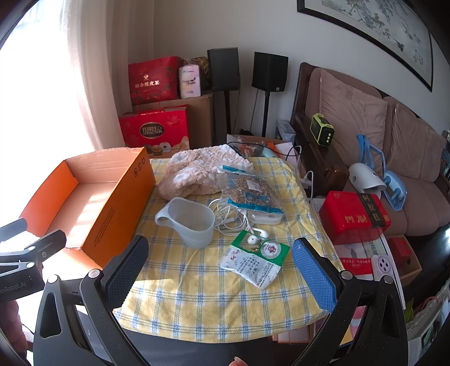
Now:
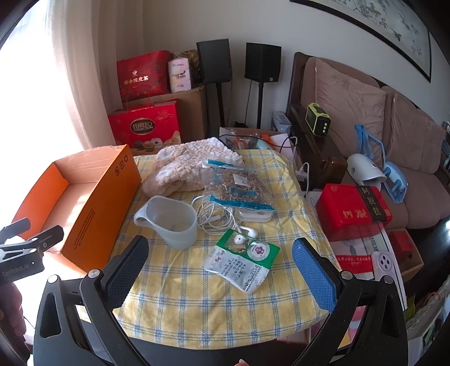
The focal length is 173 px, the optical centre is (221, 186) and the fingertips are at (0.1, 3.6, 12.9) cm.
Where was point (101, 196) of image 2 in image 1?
[121, 196]
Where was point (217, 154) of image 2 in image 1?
[229, 161]
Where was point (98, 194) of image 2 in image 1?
[117, 193]
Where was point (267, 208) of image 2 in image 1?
[277, 211]
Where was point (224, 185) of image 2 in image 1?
[239, 190]
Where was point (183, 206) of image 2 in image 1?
[202, 208]
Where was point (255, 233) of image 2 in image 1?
[266, 234]
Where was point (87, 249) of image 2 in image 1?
[106, 246]
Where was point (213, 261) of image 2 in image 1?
[228, 259]
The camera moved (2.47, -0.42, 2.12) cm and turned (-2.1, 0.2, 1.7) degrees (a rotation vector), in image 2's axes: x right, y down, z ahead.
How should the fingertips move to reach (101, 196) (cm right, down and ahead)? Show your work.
Same point in image 1: (121, 196)
Lens distortion: too large to triangulate
Depth by eye ≈ 21.6 cm
Right of the camera ≈ -18.0 cm
Down from the camera ≈ 1.5 cm
Offset = (right, down, depth) - fingertips = (-18.0, 1.5, 21.6) - (0.1, 3.6, 12.9) = (-18.1, -2.1, 8.7) cm
Is that point where the fingertips would close? no
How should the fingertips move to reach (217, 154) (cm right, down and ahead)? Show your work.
Same point in image 1: (229, 161)
Lens distortion: small
With the camera's turn undone = (229, 161) rotated by (2.1, -0.2, -1.7) degrees = (228, 154)
Parallax in x = 228 - 217 = 11 px
Pixels from centre = 228 - 221 = 7 px
Depth = (focal length * move right - pixels from centre * move ahead) / parallax = (173 * 2.47 - 7 * 2.12) / 11 = (427.31 - 14.84) / 11 = 412.47 / 11 = 37.5 cm
Right of the camera = (x - centre x) * depth / focal length = (217 - 221) * 37.5 / 173 = -0.9 cm
Down from the camera = (y - centre y) * depth / focal length = (154 - 186) * 37.5 / 173 = -6.9 cm
Offset = (right, down, depth) - fingertips = (-0.9, -6.9, 37.5) - (0.1, 3.6, 12.9) = (-1.0, -10.5, 24.6) cm
Is that point where the fingertips would close? no
